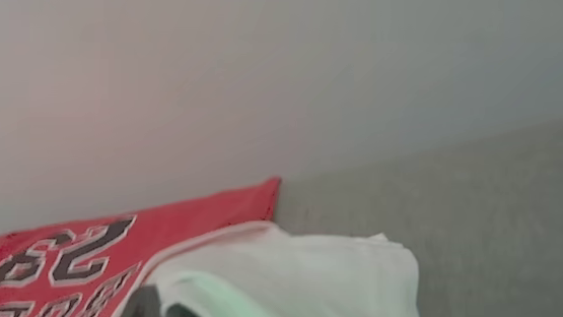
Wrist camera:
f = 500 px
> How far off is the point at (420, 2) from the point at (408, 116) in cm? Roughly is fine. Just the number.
10
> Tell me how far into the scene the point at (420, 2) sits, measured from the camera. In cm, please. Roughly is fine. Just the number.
40
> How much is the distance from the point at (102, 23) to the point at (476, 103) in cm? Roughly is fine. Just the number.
31
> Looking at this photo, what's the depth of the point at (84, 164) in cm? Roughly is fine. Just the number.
47
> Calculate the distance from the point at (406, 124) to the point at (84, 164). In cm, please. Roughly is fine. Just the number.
30
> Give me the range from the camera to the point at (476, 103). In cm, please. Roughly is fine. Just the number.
46
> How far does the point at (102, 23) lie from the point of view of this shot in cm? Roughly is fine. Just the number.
38
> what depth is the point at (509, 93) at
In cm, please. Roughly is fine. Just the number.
46
